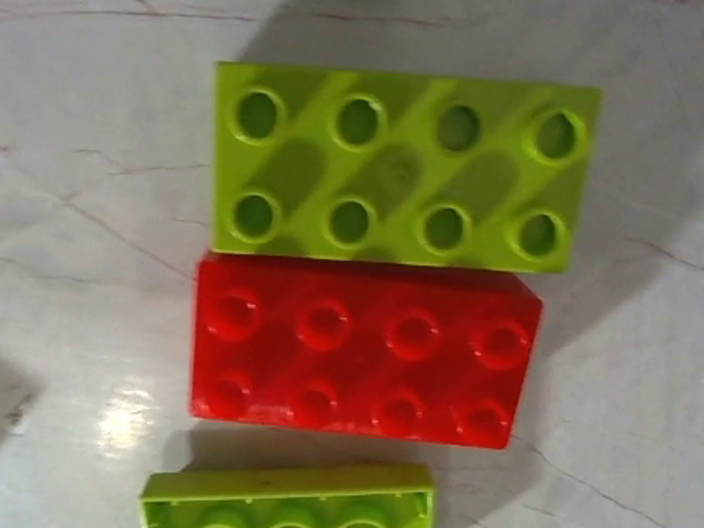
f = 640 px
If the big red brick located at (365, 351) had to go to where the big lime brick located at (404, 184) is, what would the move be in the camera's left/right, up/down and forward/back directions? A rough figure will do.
Right: 6 mm; up: 28 mm; back: 10 mm
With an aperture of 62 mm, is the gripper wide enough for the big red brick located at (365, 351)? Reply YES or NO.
YES
